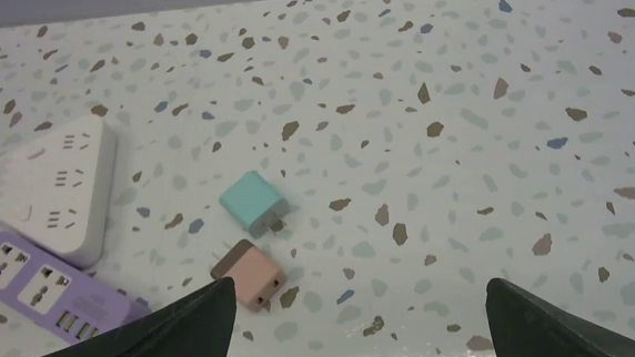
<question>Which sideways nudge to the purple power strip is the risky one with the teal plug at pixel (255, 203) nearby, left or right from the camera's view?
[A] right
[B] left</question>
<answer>A</answer>
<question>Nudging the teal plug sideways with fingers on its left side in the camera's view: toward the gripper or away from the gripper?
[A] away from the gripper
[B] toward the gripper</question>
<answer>B</answer>
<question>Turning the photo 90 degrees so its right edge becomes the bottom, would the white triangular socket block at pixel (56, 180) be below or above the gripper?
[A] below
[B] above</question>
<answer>B</answer>
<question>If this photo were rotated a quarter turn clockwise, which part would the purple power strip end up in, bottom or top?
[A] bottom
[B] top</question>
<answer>B</answer>
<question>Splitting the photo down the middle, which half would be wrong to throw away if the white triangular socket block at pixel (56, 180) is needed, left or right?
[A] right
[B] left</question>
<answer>B</answer>
